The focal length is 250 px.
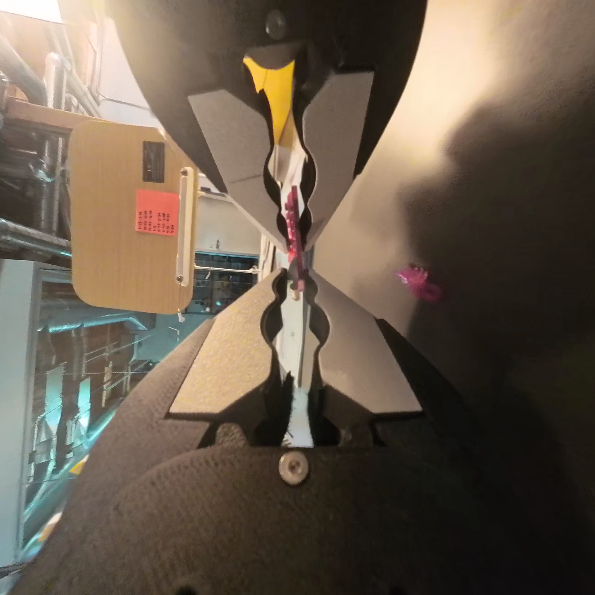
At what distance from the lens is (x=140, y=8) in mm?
67

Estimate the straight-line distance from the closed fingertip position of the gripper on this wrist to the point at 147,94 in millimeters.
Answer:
100

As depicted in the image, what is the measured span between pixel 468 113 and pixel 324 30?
6.4cm

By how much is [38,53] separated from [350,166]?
464.7 cm

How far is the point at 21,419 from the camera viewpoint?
2.247 meters

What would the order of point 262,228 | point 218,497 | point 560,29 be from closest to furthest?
point 218,497 < point 560,29 < point 262,228

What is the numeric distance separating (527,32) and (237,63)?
94 mm

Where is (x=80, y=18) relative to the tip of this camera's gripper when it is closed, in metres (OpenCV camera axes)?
(-0.527, -0.662, 0.454)

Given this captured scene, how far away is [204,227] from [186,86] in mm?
4296

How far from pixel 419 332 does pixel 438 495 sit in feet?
0.255

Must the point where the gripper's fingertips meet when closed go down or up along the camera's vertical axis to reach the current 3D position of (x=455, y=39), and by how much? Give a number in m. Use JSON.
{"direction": "up", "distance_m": 0.095}

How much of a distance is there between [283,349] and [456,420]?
29.7cm

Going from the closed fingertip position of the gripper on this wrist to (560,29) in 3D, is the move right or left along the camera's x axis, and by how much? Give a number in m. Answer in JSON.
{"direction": "right", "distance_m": 0.075}

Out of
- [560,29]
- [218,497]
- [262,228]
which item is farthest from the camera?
[262,228]

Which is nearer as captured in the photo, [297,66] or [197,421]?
[197,421]

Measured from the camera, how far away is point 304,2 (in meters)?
0.068

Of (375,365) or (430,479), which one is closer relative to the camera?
(430,479)

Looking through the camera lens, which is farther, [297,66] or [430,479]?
[297,66]

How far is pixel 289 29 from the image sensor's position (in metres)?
0.073

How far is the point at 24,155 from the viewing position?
250.3 centimetres

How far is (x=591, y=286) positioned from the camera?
0.205 feet

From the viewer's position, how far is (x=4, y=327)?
2.201m

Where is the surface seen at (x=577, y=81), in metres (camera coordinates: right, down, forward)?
(0.076, -0.058, 0.068)

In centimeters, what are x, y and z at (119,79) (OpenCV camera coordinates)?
(-295.7, -361.0, 413.9)

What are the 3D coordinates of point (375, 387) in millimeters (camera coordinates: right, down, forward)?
(22, 25, 70)

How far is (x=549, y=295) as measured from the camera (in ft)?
0.231

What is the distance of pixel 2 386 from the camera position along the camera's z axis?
2202mm
